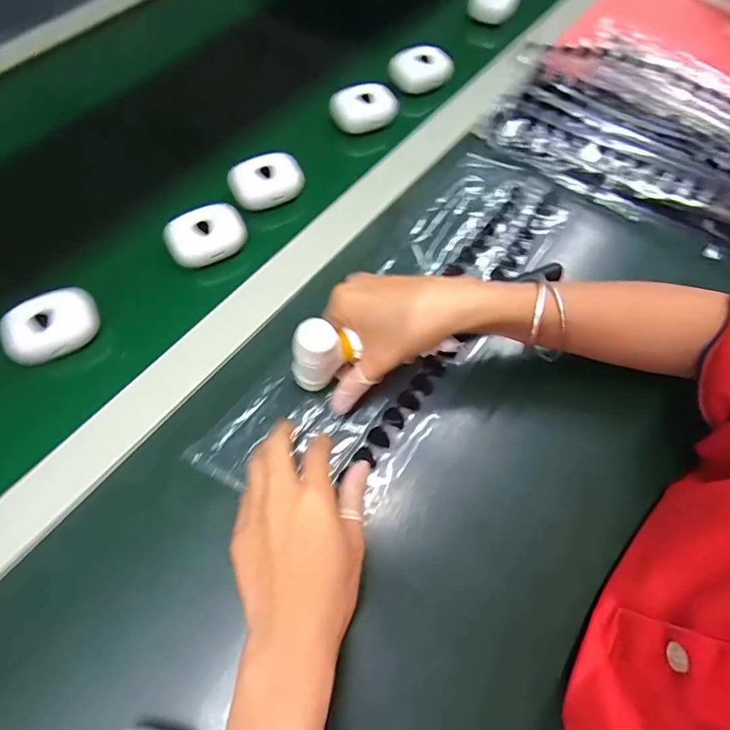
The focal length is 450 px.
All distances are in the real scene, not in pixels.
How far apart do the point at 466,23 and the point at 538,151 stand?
0.832 feet

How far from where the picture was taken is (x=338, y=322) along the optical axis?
298mm

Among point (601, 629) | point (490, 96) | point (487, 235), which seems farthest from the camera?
point (490, 96)

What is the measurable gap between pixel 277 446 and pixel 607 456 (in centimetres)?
22.6

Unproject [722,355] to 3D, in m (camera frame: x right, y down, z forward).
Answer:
(0.215, -0.005, 0.273)

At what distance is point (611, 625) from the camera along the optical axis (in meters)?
0.253

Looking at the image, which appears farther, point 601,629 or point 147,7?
point 147,7

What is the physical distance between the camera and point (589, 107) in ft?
1.367

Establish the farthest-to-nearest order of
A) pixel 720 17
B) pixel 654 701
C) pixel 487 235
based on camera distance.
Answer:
pixel 720 17 → pixel 487 235 → pixel 654 701

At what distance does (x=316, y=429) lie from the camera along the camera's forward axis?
0.325m

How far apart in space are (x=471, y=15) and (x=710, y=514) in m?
0.605

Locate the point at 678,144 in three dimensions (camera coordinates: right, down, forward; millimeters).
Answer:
(278, -195, 405)

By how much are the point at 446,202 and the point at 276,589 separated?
0.351 metres

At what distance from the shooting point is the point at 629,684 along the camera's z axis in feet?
0.715

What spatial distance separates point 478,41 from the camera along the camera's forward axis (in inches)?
23.01

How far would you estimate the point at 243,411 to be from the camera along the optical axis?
331mm

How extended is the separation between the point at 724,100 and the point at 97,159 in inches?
27.71

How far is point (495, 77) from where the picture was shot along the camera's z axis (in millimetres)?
465

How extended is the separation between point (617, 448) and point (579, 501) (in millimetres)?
45

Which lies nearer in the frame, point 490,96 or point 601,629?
point 601,629

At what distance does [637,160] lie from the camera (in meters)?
0.414

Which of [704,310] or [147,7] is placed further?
[147,7]

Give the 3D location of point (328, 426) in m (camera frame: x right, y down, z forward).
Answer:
(-0.027, 0.045, 0.326)
